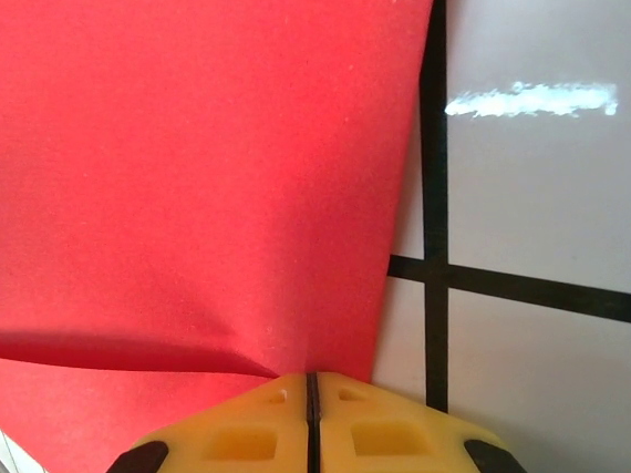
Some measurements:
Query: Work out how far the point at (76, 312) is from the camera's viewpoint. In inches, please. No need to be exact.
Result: 4
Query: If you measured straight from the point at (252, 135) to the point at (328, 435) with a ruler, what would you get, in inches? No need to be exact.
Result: 2
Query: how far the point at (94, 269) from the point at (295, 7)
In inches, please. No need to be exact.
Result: 3
